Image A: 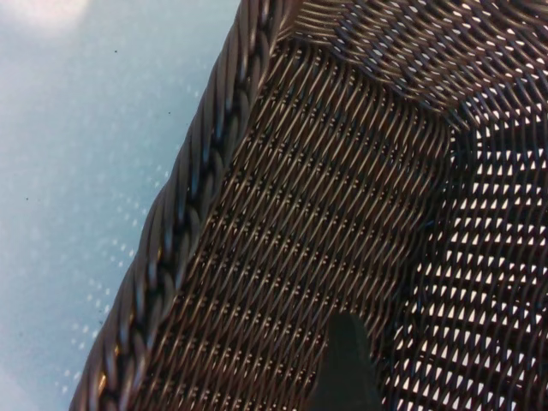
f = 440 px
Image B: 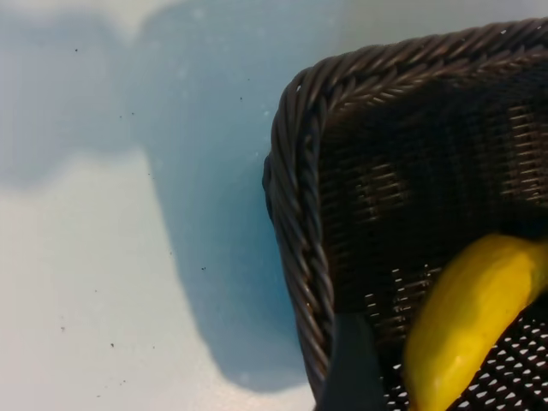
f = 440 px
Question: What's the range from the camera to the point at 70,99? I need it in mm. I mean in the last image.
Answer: roughly 53 millimetres

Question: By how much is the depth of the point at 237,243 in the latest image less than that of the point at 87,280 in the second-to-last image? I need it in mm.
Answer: 150 millimetres

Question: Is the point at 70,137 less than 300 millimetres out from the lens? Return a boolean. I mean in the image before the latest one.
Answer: true

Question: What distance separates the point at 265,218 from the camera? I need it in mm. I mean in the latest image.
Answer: roughly 62 millimetres

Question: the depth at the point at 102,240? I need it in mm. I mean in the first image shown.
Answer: roughly 215 millimetres

